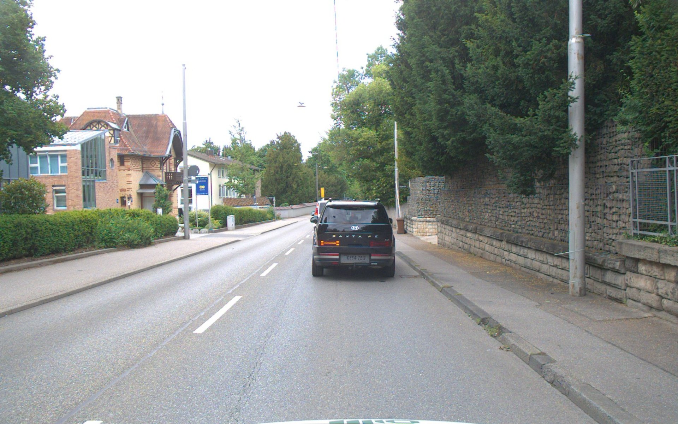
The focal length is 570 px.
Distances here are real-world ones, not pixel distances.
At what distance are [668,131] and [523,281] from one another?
4.18 metres

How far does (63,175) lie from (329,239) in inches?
1431

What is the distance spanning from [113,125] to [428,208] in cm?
3542

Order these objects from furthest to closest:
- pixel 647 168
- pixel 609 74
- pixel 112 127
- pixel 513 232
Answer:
pixel 112 127 → pixel 513 232 → pixel 609 74 → pixel 647 168

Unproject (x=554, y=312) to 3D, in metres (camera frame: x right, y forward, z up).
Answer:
(2.87, 7.80, -1.35)

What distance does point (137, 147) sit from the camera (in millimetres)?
54611

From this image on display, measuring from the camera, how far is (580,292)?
883 centimetres

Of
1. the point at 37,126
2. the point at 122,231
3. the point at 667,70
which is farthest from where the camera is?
the point at 122,231

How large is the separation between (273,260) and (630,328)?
11.6m

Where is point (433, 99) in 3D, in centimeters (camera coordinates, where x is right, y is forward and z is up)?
(217, 1384, 253)

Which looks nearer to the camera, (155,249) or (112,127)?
(155,249)

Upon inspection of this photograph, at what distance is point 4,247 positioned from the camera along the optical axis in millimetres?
14991

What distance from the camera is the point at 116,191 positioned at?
159ft

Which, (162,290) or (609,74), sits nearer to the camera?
(609,74)

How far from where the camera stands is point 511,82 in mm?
10421

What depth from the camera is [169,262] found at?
1783 cm

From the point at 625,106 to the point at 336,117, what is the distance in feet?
123

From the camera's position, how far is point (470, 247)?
686 inches

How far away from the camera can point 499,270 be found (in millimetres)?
12751

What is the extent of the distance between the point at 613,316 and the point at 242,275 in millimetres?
8272

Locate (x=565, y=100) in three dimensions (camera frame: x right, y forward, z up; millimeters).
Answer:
(3343, 8644, 1559)

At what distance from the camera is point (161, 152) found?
55.8 meters

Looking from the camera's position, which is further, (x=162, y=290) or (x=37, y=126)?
(x=37, y=126)
